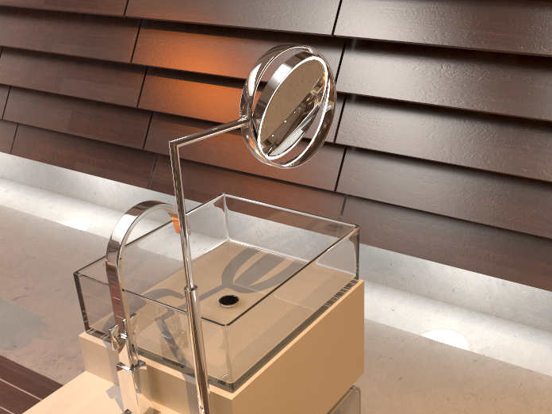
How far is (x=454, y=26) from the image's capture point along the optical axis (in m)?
2.14

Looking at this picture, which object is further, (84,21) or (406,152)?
(84,21)

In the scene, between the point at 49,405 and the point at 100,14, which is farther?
the point at 100,14

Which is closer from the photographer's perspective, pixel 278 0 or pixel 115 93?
pixel 278 0

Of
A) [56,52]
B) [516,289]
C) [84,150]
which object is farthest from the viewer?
[84,150]

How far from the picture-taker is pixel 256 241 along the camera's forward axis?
1519 millimetres

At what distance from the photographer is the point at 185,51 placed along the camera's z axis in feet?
9.31

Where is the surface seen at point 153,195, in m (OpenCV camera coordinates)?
(-0.60, -0.06, 3.49)

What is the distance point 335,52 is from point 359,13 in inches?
7.2

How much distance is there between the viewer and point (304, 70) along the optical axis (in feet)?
3.35

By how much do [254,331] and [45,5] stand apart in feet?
8.26

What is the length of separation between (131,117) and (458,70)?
157 centimetres

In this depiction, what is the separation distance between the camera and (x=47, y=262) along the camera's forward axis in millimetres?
3046

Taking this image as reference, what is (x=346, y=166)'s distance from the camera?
259 centimetres

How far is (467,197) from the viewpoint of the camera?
2330 millimetres

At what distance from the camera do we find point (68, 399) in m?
1.24

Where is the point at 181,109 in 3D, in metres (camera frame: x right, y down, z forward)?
(-0.39, -0.40, 2.93)

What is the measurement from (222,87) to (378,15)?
785 mm

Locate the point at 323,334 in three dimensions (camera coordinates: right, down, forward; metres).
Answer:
(0.09, 0.24, 1.30)

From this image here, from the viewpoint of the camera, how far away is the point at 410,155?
2360 millimetres

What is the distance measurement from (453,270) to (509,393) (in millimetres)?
642

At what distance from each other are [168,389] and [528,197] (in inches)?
58.2

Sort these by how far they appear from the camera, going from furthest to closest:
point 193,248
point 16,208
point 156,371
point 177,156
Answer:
point 16,208 > point 193,248 > point 156,371 > point 177,156
